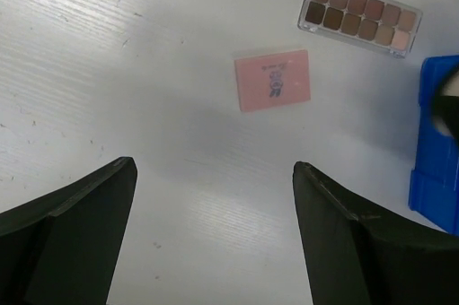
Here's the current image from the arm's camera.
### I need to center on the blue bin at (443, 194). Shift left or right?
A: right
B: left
A

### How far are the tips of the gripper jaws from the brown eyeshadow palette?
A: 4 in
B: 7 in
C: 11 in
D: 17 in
C

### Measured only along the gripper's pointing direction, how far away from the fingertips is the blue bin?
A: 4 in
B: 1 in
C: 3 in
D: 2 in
A

